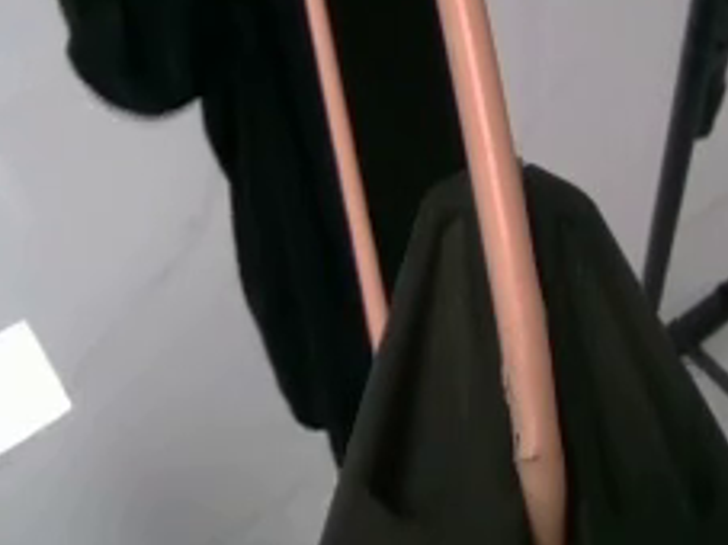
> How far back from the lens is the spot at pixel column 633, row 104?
Around 1.45 m.
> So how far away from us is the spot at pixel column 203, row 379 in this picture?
Around 1.30 m.
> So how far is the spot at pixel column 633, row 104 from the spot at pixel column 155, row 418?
Around 0.78 m.
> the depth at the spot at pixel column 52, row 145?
Around 1.52 m.
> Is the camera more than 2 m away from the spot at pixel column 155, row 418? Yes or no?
No.
